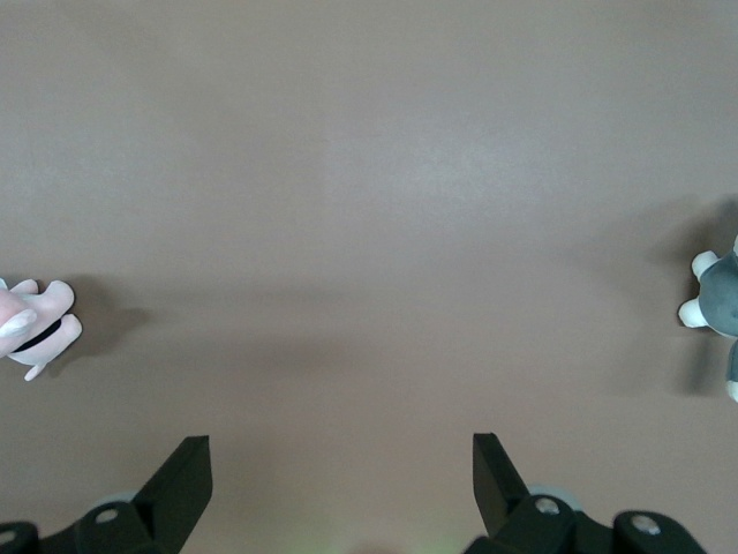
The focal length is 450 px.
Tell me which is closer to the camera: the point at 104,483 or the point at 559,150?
the point at 559,150

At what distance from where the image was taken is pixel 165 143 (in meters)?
0.63

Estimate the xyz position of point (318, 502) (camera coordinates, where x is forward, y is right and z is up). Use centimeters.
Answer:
(69.5, -8.3, -35.0)

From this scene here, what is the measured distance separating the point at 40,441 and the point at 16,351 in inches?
7.46

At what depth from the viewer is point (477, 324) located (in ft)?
2.15

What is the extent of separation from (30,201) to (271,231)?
0.35m

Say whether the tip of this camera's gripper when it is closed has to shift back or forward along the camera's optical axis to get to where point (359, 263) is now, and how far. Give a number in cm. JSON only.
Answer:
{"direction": "forward", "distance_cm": 48.3}

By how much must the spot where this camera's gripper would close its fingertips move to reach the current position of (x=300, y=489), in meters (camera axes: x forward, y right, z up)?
(0.529, -0.101, -0.269)

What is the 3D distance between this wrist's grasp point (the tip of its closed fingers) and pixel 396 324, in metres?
0.50

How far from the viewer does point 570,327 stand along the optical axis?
656 millimetres

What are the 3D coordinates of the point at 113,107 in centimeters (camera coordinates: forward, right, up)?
(62.1, -36.2, 24.0)

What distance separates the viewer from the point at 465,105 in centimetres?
61.7

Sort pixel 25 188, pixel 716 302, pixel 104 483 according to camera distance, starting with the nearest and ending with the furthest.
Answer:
1. pixel 716 302
2. pixel 25 188
3. pixel 104 483

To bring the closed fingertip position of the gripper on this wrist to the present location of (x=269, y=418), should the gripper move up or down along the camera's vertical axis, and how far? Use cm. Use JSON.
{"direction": "down", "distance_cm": 15.3}

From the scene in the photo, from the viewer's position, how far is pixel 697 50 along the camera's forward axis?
0.60 m

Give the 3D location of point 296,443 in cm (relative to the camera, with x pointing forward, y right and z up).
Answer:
(68.3, -11.5, -25.3)

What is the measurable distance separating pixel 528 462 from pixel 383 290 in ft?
1.15

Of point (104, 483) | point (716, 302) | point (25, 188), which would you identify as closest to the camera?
point (716, 302)

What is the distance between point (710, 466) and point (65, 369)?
3.275ft

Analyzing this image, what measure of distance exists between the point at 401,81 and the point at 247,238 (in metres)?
0.31

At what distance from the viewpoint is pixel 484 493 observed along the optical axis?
0.14 m

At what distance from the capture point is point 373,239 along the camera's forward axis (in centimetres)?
64.2

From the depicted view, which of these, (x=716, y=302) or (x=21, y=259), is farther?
(x=21, y=259)

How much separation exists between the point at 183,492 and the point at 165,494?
0.042 ft

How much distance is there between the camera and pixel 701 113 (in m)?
0.61

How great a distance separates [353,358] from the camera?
0.67 m

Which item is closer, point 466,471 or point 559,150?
point 559,150
